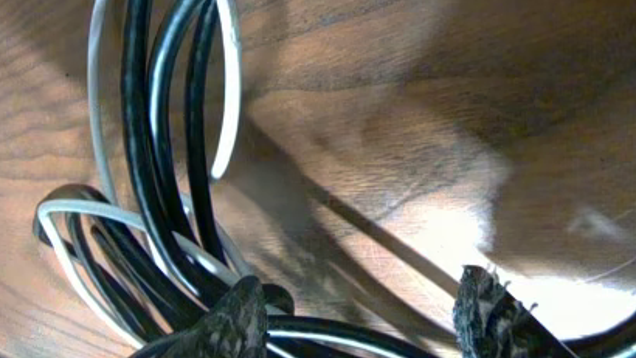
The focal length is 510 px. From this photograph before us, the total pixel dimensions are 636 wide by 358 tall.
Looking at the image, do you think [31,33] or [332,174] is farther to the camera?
[31,33]

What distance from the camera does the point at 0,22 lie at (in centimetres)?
18.7

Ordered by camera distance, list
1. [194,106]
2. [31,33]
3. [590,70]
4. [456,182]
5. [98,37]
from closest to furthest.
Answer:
1. [590,70]
2. [456,182]
3. [194,106]
4. [98,37]
5. [31,33]

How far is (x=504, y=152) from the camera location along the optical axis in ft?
0.295

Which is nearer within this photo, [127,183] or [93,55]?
[93,55]

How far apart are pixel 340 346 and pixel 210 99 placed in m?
0.071

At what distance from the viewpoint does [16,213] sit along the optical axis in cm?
26.5

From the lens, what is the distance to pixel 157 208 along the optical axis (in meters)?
0.125

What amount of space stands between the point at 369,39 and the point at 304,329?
7.1cm

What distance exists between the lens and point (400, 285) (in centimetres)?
12.1

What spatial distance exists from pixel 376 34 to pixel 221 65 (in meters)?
0.046

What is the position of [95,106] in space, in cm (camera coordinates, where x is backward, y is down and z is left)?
(-16.7, -2.4, 7.2)

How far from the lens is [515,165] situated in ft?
0.295

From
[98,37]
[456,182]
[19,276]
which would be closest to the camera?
[456,182]

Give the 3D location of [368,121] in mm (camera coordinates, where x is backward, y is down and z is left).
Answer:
(-106, -12, -11)

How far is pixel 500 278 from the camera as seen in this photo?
0.103 meters

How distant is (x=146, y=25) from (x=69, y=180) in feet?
0.387

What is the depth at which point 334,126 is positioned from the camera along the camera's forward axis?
0.368ft

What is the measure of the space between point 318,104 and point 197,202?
0.042 meters

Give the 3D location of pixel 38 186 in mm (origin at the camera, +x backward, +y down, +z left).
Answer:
(-232, 3, 124)

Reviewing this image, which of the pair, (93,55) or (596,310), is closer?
(596,310)

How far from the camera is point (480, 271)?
0.098m

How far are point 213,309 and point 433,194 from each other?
0.160ft
